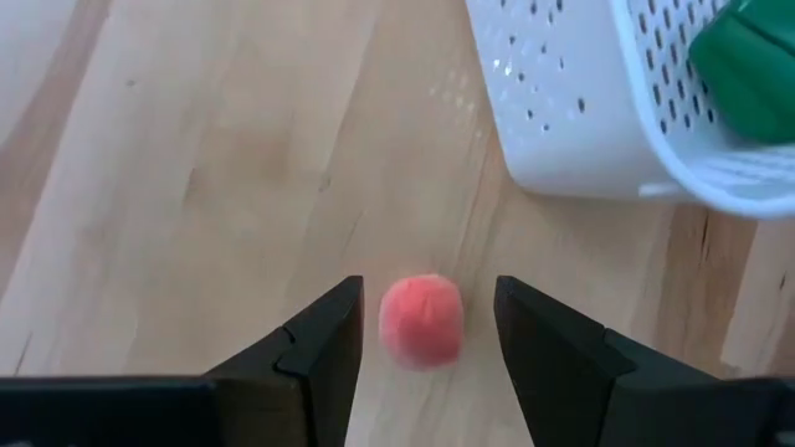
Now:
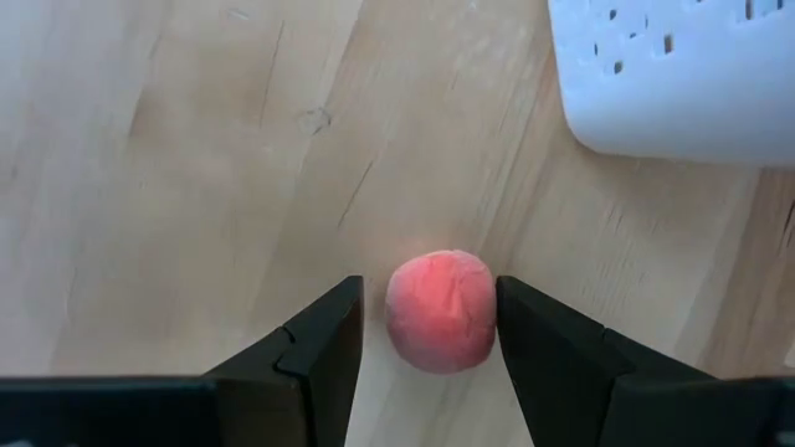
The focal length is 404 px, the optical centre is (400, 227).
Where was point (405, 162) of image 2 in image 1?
[389, 209]
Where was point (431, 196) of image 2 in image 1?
[410, 234]
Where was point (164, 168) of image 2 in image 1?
[208, 222]
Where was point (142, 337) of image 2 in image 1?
[189, 353]
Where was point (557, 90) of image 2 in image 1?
[502, 149]
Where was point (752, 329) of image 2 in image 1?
[687, 332]
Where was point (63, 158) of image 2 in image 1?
[136, 218]
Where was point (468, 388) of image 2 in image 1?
[450, 389]
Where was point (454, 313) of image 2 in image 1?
[429, 321]
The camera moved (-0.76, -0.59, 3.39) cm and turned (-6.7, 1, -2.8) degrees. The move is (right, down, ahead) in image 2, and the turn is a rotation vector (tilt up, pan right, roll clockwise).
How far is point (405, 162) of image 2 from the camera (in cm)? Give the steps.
In image 1: (389, 209)
Lens distortion: small
Without the rotation = (389, 209) rotated by (6.7, -1, 2.8) degrees = (384, 160)
Disparity in x = 384 - 405 = -21 px
Pixels from centre = 384 - 400 = -16 px
Depth = (focal length * move right - pixels from centre * move ahead) / disparity = (404 * (-0.76) - (-16) * 3.39) / (-21) = (-307.04 - (-54.24)) / (-21) = -252.8 / (-21) = 12.0 cm
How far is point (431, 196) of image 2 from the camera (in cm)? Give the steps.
In image 1: (410, 234)
Lens distortion: small
Without the rotation = (410, 234) rotated by (6.7, -1, 2.8) degrees = (404, 187)
Disparity in x = 404 - 431 = -27 px
Pixels from centre = 404 - 400 = 4 px
Depth = (focal length * move right - pixels from centre * move ahead) / disparity = (404 * (-0.76) - 4 * 3.39) / (-27) = (-307.04 - 13.56) / (-27) = -320.6 / (-27) = 11.9 cm
